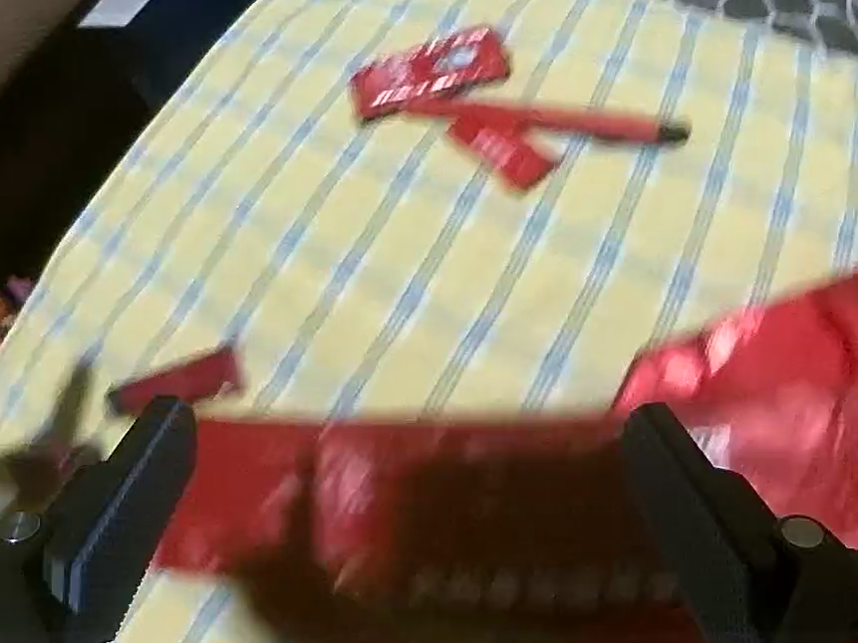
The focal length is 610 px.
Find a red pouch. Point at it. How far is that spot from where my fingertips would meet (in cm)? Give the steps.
Where the fingertips would meet: pixel (414, 401), depth ≈ 12.9 cm
Red pouch: pixel (458, 60), depth ≈ 26.9 cm
Forward = object depth - fingertip depth = 26.9 - 12.9 = 14.0 cm
Right of the fingertips ≈ 2.1 cm
Down from the fingertips ≈ -11.4 cm
Straight-line distance = √(forward² + right² + down²) = √(14.0² + 2.1² + (-11.4)²) = 18.2 cm
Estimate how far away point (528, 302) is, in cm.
20.9
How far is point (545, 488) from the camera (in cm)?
15.6
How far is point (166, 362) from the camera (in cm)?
23.0
